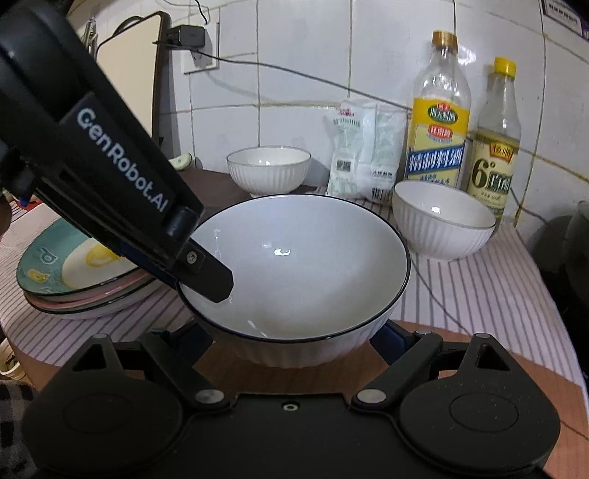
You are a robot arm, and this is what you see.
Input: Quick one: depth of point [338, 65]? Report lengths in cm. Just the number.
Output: 32.7
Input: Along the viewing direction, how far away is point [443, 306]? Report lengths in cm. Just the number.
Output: 20.8
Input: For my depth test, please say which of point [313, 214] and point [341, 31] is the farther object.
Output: point [341, 31]
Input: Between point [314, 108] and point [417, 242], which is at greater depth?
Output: point [314, 108]
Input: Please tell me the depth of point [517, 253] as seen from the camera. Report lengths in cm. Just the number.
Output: 27.5
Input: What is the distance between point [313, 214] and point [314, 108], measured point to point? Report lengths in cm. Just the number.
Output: 29.1
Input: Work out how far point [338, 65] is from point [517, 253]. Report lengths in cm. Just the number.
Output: 36.5
